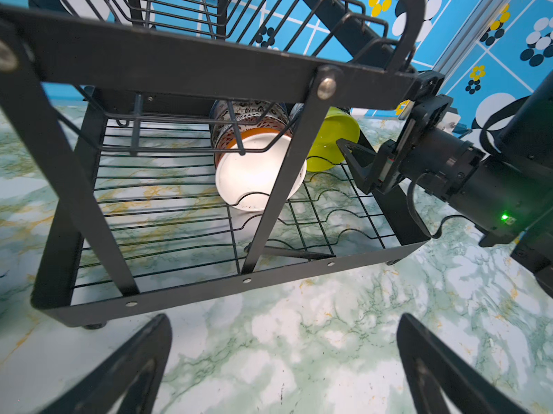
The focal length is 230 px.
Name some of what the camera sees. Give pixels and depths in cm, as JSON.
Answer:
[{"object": "dish rack", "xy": [224, 287], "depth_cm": 22.9}]

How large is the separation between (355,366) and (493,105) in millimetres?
623

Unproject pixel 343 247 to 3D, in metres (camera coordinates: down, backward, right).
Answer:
(0.056, -0.352, 0.101)

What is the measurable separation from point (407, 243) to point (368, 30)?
29.5 centimetres

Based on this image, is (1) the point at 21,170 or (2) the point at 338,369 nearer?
(2) the point at 338,369

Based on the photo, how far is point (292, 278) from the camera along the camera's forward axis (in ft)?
0.880

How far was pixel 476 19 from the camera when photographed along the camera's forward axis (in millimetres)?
501

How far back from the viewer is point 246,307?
0.892 ft

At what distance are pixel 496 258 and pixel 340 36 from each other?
1.653ft

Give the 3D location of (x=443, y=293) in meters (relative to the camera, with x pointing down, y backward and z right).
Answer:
(0.123, -0.357, 0.255)

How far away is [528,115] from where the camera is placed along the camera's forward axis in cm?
16.8

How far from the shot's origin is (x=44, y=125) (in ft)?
0.240

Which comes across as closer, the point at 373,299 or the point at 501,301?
the point at 373,299

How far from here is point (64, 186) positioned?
92 millimetres

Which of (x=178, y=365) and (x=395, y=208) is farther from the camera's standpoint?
(x=395, y=208)

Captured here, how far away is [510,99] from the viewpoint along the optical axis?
0.494m

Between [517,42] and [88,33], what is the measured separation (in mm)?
749

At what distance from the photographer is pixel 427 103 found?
0.211 m
